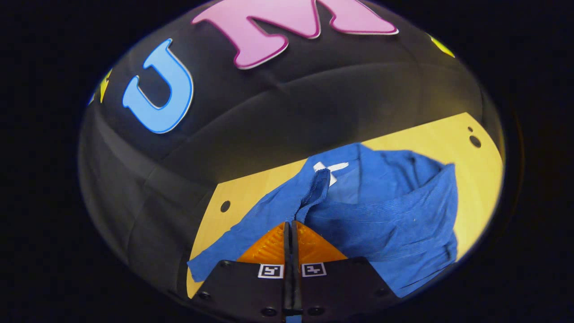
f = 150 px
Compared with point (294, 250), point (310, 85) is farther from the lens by 16.6 cm.
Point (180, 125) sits 31.4 cm from the camera.
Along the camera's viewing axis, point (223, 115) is 30.9 cm out.
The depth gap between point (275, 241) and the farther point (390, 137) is 23.1 cm.
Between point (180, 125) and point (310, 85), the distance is 36.9 cm.
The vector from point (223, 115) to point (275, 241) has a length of 33.2 cm.
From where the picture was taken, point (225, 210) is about 44.7 cm away.
